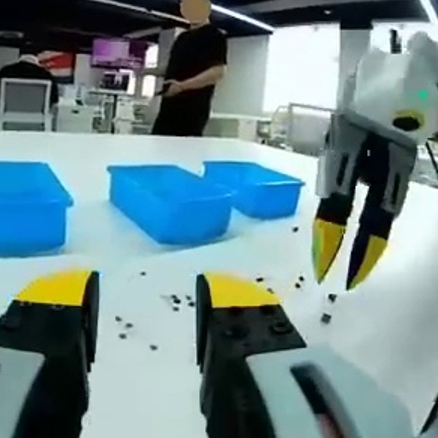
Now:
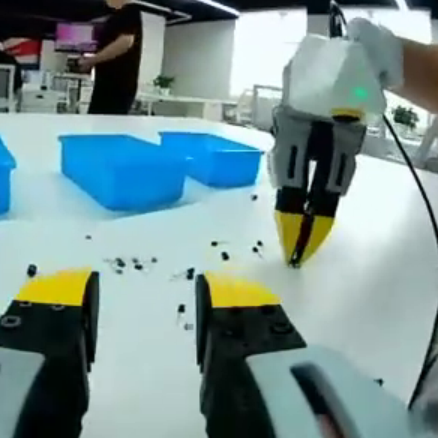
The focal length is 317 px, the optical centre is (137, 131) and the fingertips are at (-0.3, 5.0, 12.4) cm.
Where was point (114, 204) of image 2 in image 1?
[164, 237]
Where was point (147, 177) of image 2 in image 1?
[195, 210]
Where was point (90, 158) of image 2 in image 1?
[140, 190]
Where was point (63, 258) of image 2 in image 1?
[121, 294]
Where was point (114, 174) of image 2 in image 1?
[163, 207]
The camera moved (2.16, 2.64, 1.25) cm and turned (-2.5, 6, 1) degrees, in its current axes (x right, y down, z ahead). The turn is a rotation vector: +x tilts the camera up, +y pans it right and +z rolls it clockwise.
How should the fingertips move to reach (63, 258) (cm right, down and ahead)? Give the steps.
In image 1: (121, 294)
Lens distortion: too large to triangulate
Estimated depth ≈ 23.2 cm
Right of the camera ≈ -5.8 cm
Down from the camera ≈ 10.1 cm
From the fingertips = (right, down, depth) − fingertips = (-5.8, 10.1, 23.2) − (-0.3, 5.0, 12.4) = (-5.5, 5.1, 10.8) cm
Would closing now pinch that exact spot? no
